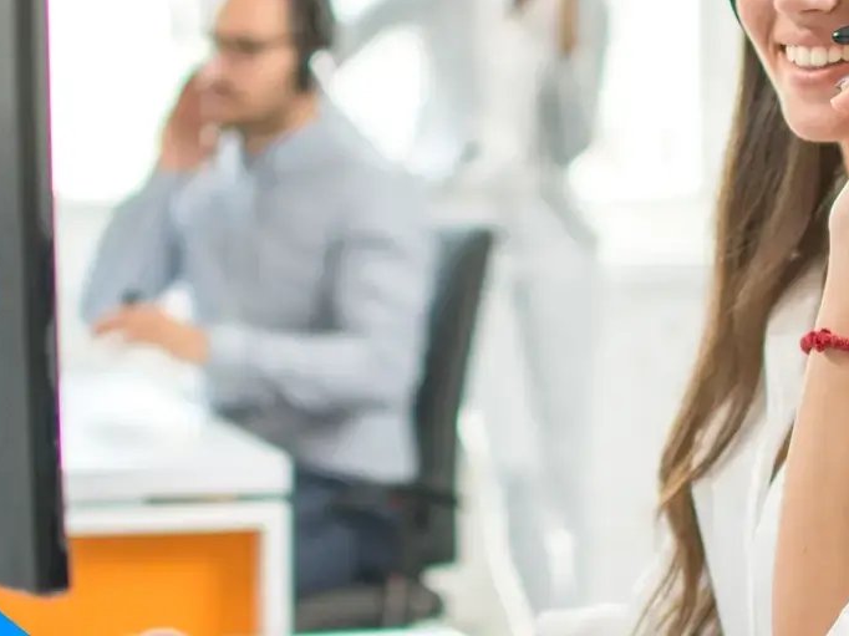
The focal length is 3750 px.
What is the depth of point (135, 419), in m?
2.929
